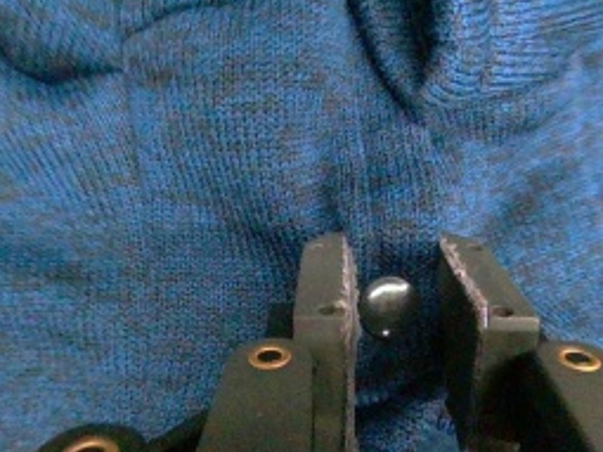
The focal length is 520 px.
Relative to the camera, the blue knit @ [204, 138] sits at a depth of 4.1 inches.
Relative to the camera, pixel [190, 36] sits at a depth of 4.1 inches.
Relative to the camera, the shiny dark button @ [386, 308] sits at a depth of 3.8 inches.
